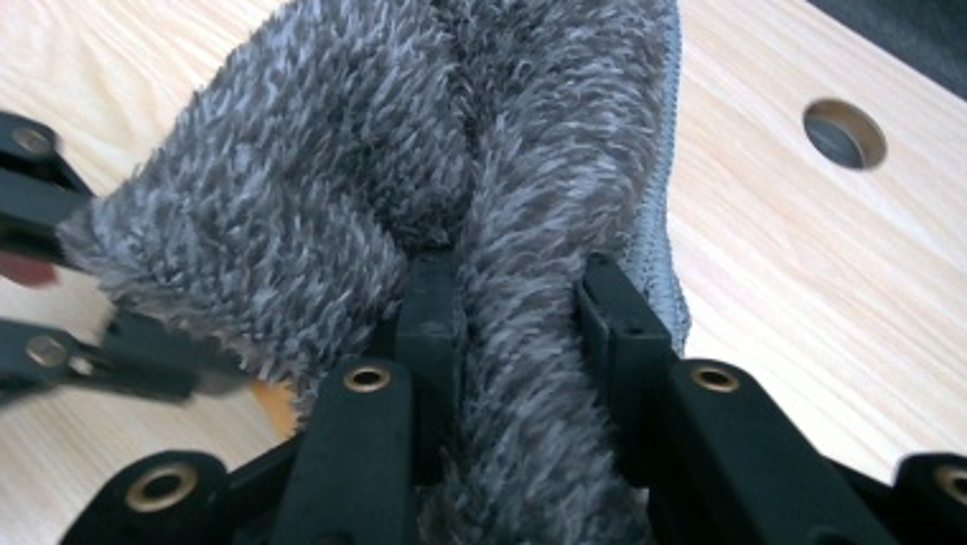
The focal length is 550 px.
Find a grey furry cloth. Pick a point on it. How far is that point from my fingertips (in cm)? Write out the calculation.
Where the fingertips would meet: at (505, 297), depth ≈ 11.2 cm
Grey furry cloth: at (438, 108), depth ≈ 11.1 cm
Forward = object depth - fingertip depth = 11.1 - 11.2 = -0.1 cm
Right of the fingertips ≈ -1.3 cm
Down from the fingertips ≈ -3.8 cm
Straight-line distance = sqrt(forward^2 + right^2 + down^2) = sqrt((-0.1)^2 + (-1.3)^2 + (-3.8)^2) = 4.0 cm
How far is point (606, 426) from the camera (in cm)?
7.9
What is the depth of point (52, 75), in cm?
26.3
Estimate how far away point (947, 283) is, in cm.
27.8
